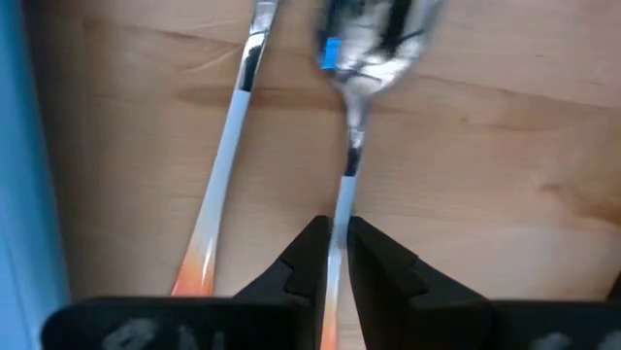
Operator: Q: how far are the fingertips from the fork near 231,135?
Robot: 48 millimeters
